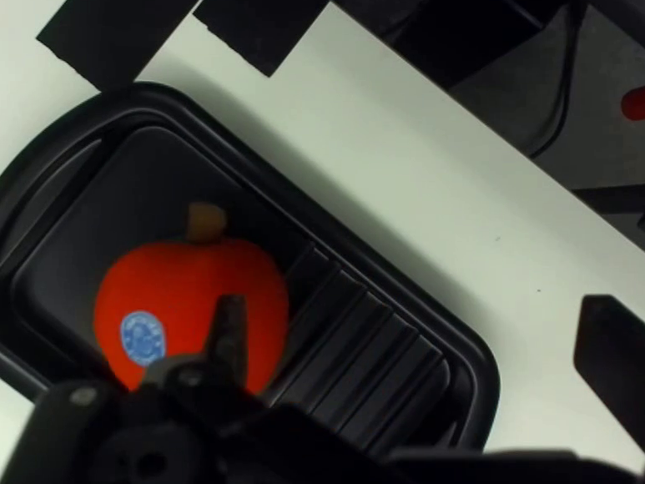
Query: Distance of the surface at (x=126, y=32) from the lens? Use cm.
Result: 30.6 centimetres
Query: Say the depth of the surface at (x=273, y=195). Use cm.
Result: 29.8 centimetres
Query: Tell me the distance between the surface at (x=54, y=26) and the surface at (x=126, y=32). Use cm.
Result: 3.5 centimetres
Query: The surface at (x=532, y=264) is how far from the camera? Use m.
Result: 0.330 metres
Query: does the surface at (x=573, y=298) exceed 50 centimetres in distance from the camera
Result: nope
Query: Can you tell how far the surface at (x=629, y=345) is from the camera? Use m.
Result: 0.138 metres
